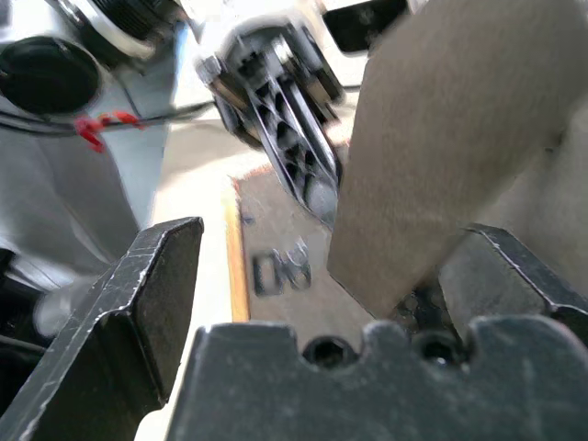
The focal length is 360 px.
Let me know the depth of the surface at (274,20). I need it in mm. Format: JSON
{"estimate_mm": 161}
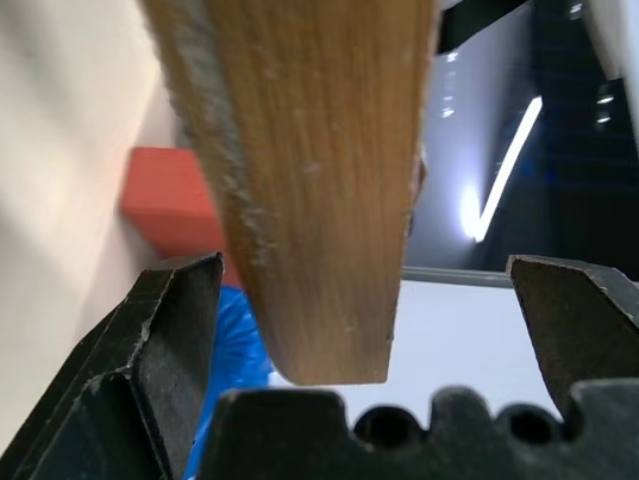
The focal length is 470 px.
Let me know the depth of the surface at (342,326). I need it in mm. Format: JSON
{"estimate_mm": 103}
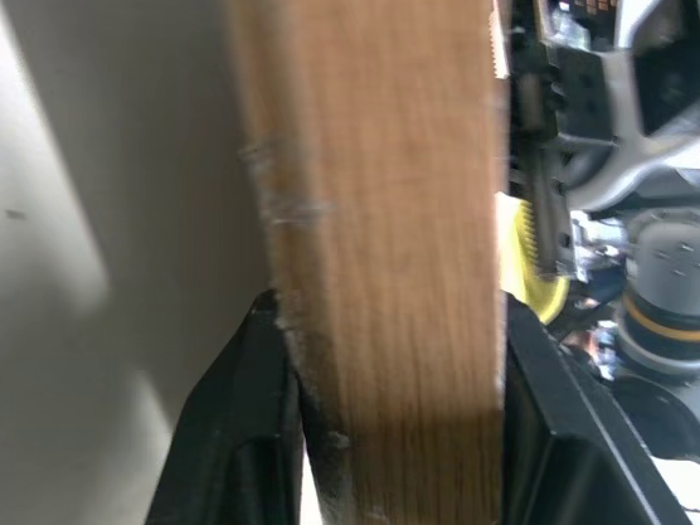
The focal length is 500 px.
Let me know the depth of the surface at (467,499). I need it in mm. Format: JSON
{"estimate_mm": 66}
